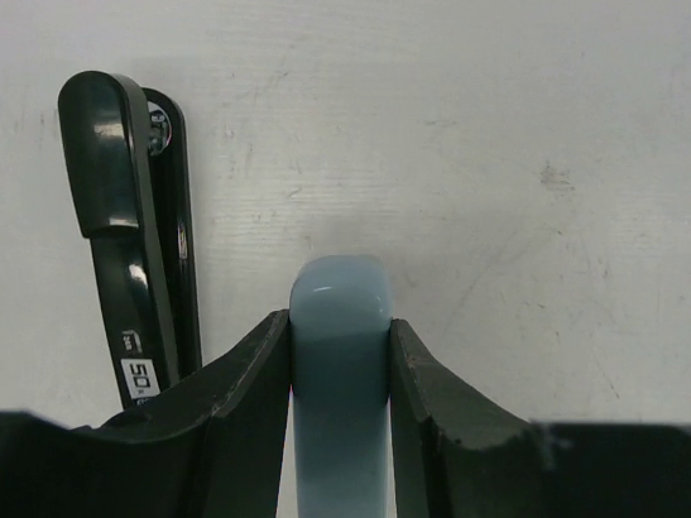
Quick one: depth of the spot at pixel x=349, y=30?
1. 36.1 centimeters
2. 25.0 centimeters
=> 2. 25.0 centimeters
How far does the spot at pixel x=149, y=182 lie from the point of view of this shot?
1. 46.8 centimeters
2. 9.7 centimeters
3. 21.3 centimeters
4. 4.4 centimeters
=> 3. 21.3 centimeters
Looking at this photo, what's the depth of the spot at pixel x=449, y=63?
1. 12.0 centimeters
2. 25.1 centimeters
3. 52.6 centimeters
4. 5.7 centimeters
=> 2. 25.1 centimeters
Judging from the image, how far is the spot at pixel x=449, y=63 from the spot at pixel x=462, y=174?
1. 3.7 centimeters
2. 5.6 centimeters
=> 2. 5.6 centimeters
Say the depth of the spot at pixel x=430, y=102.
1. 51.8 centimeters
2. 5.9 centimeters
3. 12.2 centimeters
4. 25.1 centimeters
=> 4. 25.1 centimeters
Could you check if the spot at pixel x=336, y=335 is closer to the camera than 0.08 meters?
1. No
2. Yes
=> 1. No
